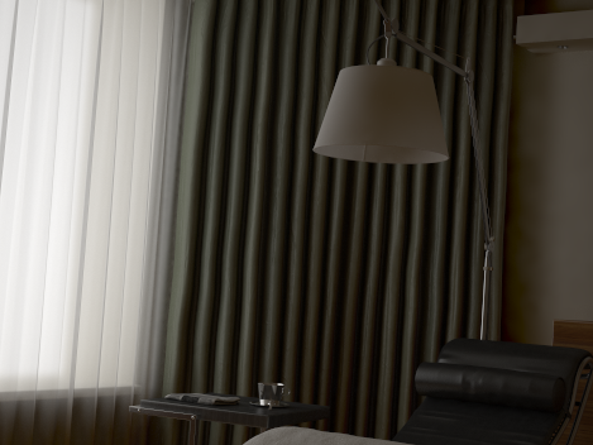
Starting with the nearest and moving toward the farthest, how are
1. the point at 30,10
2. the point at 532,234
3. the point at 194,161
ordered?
1. the point at 30,10
2. the point at 194,161
3. the point at 532,234

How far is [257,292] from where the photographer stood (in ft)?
16.5

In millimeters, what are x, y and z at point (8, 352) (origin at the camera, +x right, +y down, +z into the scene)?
(-1097, 493, 4268)

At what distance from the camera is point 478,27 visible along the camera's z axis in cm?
529

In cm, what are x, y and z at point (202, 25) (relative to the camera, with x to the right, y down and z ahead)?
(-42, -88, 497)

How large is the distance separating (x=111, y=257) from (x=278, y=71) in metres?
1.14

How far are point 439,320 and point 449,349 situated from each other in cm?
70

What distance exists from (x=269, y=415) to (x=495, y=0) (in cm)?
247

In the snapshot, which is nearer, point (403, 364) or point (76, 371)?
point (76, 371)

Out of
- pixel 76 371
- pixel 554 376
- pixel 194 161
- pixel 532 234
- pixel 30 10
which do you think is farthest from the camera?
pixel 532 234

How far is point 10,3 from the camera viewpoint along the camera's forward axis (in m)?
4.23

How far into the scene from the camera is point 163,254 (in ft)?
16.3

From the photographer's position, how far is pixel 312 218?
5.05 metres

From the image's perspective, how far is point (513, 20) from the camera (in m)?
5.36

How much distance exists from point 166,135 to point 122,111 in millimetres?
261

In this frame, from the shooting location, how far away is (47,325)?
4439 mm

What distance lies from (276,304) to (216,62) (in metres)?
1.11

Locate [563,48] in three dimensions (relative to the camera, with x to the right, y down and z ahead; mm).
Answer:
(1255, -818, 5235)

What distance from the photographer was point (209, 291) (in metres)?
4.92

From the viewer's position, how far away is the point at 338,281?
16.7 ft

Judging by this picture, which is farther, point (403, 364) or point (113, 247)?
point (403, 364)

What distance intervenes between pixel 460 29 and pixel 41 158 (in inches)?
82.3

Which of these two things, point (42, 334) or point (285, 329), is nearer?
point (42, 334)
